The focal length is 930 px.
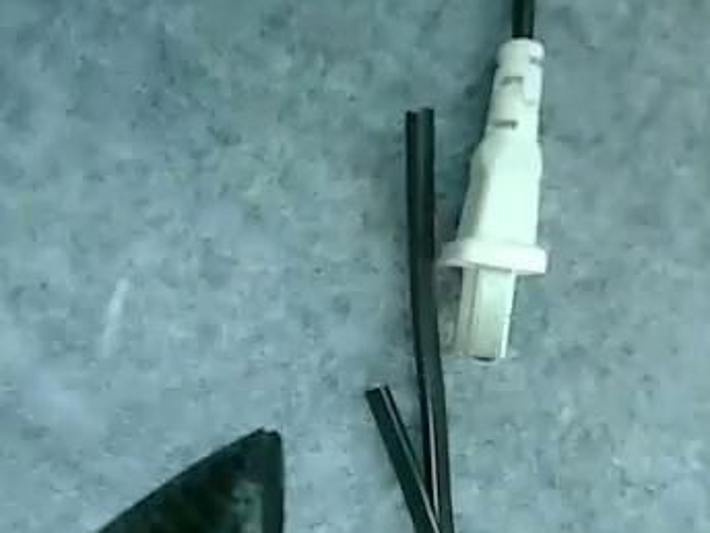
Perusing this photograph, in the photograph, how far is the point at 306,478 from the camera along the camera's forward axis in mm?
177

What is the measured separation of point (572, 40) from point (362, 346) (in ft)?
0.23

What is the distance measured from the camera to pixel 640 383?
18.4 cm

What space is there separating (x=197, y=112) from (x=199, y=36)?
13 mm

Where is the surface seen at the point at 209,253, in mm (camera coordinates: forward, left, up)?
(170, 27, 2)

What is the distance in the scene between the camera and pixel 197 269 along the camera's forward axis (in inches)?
6.68

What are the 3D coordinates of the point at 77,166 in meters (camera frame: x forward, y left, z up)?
(0.165, 0.049, 0.018)

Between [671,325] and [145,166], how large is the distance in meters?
0.10

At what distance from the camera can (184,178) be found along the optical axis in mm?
168

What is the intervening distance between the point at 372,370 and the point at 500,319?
2.8cm

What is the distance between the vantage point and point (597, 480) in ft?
0.61

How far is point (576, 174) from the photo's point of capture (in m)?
0.18

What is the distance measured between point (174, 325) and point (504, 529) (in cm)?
7.7

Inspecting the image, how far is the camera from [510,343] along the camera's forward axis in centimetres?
18.0

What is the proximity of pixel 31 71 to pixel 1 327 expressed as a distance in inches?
1.79

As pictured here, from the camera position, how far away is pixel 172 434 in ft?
0.57

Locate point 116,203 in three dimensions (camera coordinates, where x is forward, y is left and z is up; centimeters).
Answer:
(16.7, 4.3, 1.1)

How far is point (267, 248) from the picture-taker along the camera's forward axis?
17.1 centimetres
